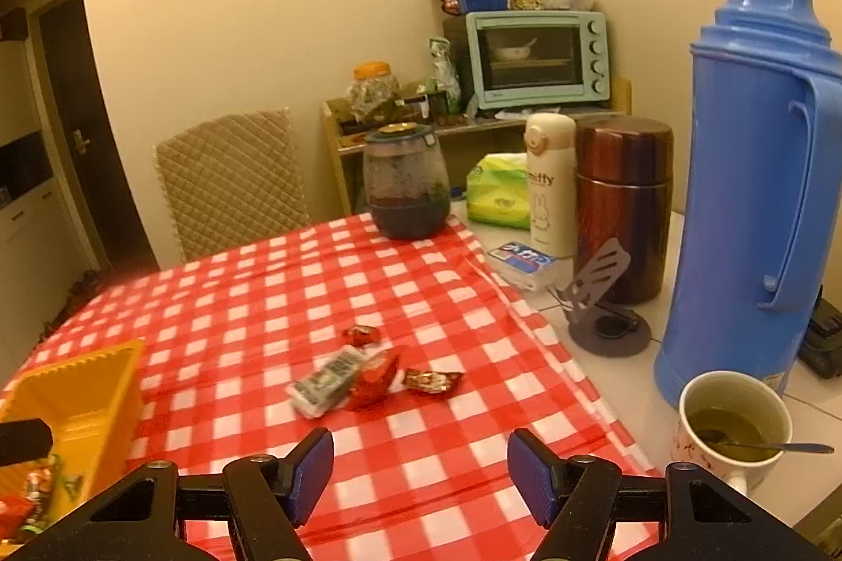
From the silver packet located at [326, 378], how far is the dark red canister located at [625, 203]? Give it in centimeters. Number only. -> 34.8
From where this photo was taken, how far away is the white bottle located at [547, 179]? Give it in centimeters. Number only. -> 53.6
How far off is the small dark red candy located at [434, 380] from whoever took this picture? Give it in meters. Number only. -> 0.413
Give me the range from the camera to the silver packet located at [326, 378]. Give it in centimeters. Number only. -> 42.4
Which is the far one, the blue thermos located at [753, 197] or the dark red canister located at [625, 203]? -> dark red canister
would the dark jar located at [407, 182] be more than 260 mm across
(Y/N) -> N
